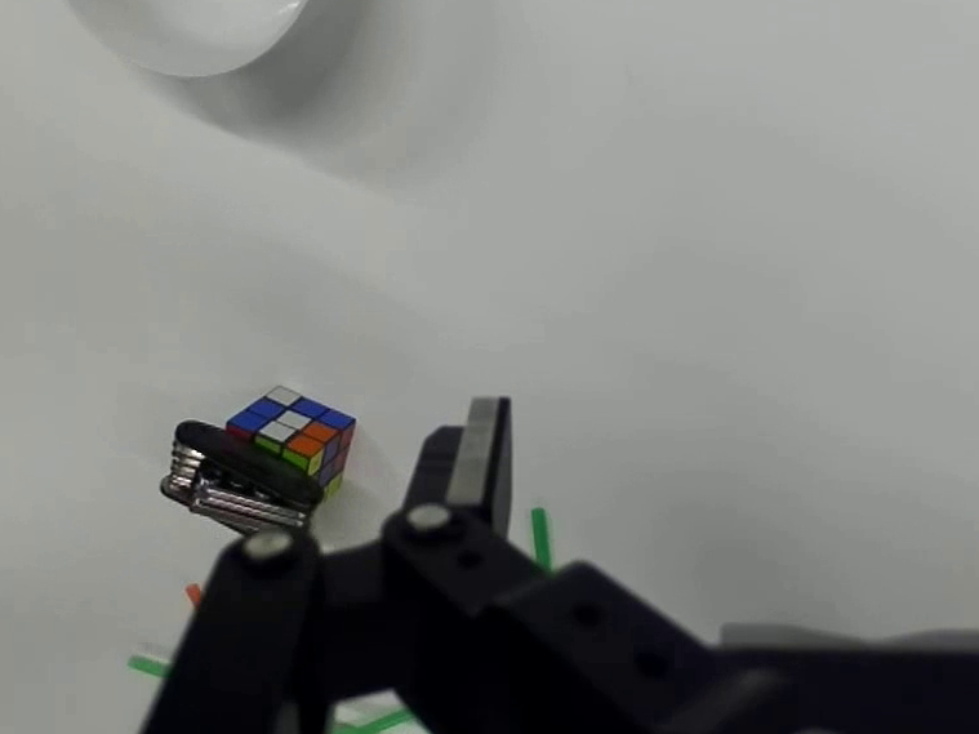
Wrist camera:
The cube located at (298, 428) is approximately 6 cm in width.
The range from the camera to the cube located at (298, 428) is 50 cm.
